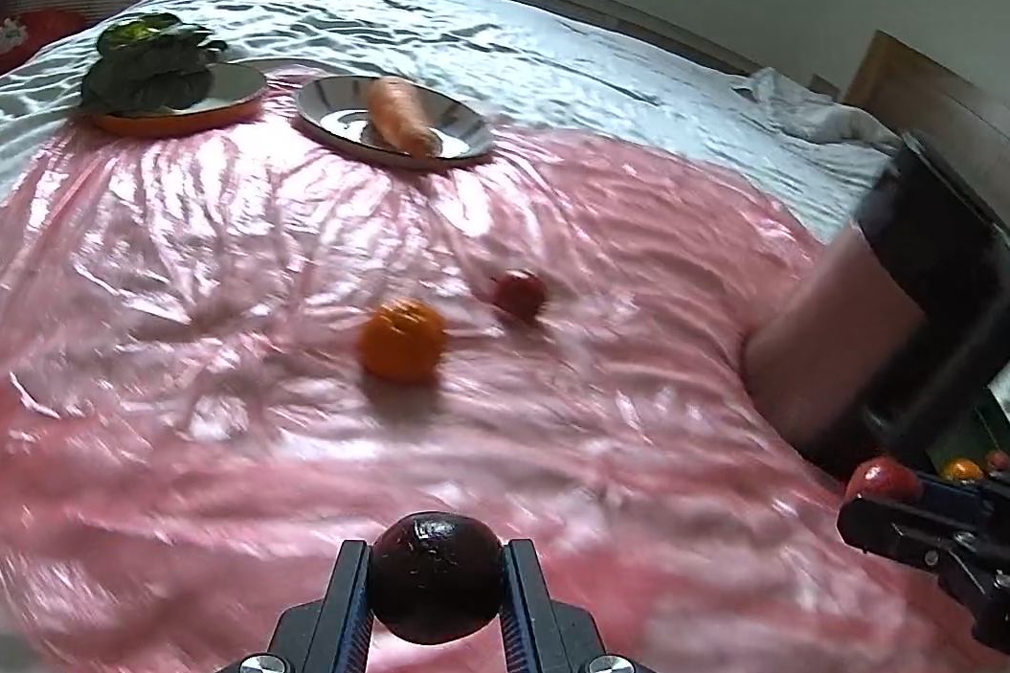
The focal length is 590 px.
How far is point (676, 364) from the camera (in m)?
0.356
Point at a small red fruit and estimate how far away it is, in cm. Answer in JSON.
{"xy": [517, 293], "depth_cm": 33.9}
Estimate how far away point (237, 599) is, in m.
0.188
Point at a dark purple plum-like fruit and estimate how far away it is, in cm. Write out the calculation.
Position in the image: (434, 575)
Edges: (369, 578), (504, 578)
Size in the image = 504 - 369 = 135 px
Real size: about 2.5 cm
Depth = focal length * real size / size in the image = 590 * 2.5 / 135 = 10.9 cm
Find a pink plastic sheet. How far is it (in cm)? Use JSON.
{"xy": [199, 298], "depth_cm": 28.7}
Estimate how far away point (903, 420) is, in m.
0.260
